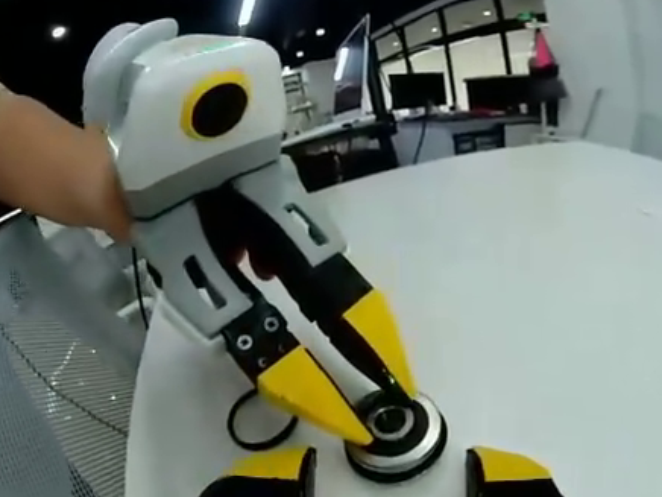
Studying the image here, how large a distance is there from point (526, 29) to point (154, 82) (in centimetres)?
353.4

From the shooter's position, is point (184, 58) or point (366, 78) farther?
point (366, 78)

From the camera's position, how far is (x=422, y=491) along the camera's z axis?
3.82 inches

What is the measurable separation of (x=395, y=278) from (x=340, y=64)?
0.758m

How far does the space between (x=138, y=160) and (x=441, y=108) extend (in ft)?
9.415

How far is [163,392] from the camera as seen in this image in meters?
0.191

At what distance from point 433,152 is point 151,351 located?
1.966 meters

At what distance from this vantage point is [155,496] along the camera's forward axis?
115 millimetres

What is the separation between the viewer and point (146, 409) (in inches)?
6.99

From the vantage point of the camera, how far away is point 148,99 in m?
0.089

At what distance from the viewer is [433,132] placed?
1859 mm

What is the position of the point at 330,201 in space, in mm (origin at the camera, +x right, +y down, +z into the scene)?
(-2, -74, 507)

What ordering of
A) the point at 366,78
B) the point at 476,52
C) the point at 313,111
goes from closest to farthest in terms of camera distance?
the point at 366,78 < the point at 476,52 < the point at 313,111

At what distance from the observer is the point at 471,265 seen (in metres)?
0.242

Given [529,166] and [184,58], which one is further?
[529,166]

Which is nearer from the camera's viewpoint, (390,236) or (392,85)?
(390,236)

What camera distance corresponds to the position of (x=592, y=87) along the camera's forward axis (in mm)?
1350

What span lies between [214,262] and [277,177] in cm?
5.4

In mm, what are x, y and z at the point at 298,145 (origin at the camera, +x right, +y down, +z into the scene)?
(-74, -218, 655)

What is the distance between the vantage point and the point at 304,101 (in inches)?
162.50

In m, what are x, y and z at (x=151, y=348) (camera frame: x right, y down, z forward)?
(-0.165, 0.081, 0.246)

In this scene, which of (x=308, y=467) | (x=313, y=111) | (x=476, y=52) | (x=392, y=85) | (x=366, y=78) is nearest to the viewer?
(x=308, y=467)

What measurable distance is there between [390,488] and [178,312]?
10.8 centimetres
